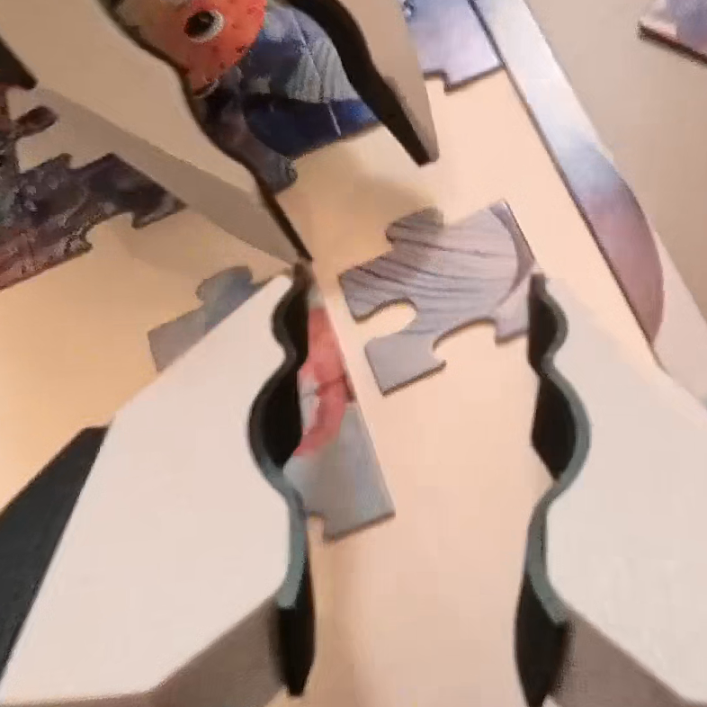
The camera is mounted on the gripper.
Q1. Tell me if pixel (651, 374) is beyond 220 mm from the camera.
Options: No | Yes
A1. No

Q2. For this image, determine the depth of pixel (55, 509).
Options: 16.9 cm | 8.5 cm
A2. 8.5 cm

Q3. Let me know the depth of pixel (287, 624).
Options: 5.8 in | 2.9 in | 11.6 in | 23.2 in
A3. 2.9 in

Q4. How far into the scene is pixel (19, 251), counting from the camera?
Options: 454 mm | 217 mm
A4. 217 mm

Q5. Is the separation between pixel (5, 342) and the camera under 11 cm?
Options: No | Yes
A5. No

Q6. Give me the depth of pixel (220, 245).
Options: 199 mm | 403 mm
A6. 199 mm

